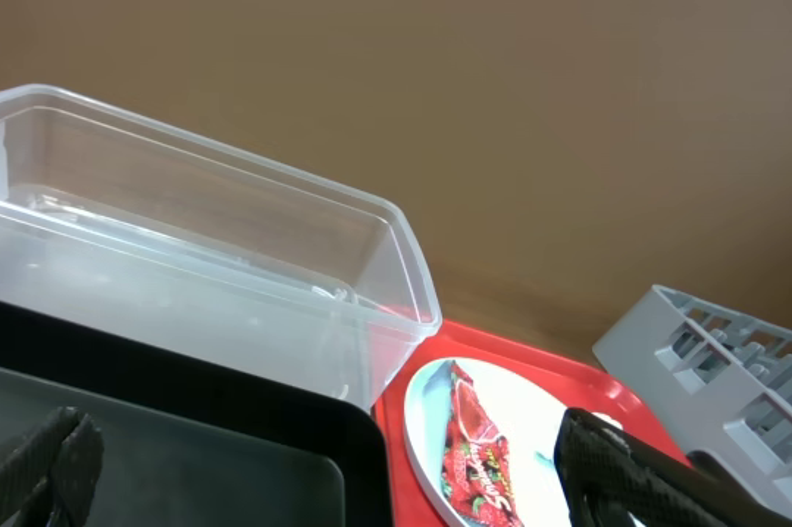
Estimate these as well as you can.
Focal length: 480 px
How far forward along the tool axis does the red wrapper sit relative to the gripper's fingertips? 149 millimetres or so.
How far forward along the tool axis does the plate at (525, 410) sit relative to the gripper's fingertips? 234 millimetres or so.
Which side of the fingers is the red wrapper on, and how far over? My estimate is 98 millimetres right.
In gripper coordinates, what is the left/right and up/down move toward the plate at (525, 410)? Shift 165 millimetres right and 213 millimetres down.
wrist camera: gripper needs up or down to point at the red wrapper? Looks like down.
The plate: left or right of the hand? I'd say right.
